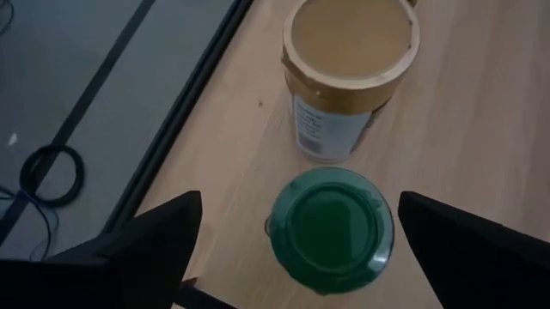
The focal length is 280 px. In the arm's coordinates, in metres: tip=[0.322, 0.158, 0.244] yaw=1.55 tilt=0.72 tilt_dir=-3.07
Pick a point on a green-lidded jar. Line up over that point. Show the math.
Green-lidded jar: at (332, 225)
Going straight down, the gripper lands at: (303, 205)
Gap right in the picture ≈ 0.011 m
Gap up in the picture ≈ -0.008 m
Picture right, in the arm's axes = (cos(yaw), sin(yaw)) = (cos(1.55), sin(1.55)) = (0.021, 1.000)
Picture up, in the arm's axes = (-sin(yaw), cos(yaw)) = (-1.000, 0.021)
Move = gap right · picture right + gap up · picture up = 0.011 · (0.021, 1.000) + (-0.008) · (-1.000, 0.021) = (0.008, 0.011) m
New position = tip + move = (0.322, 0.158) + (0.008, 0.011) = (0.330, 0.169) m
Distance to move = √(0.008² + 0.011²) = 0.014 m
Lined up already (within 0.02 m)? 0.014 < 0.02, so yes
